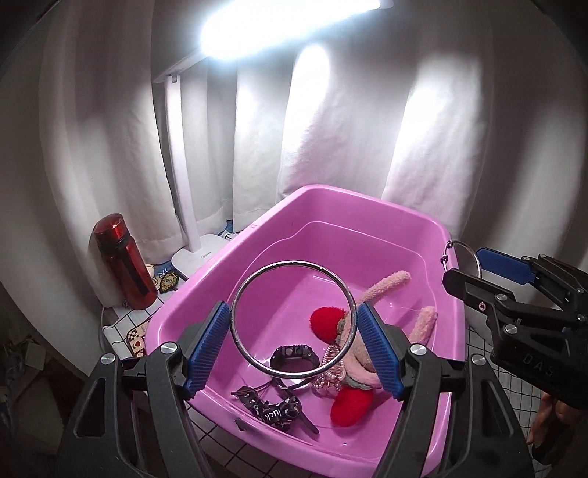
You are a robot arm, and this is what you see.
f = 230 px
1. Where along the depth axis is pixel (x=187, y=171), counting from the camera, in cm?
39.7
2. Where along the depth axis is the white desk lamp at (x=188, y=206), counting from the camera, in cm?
41.5
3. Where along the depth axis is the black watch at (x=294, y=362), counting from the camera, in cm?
28.9
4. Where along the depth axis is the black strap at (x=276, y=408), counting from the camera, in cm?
22.1
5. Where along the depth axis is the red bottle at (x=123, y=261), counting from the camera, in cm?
29.7
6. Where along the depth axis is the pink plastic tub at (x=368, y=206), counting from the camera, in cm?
35.1
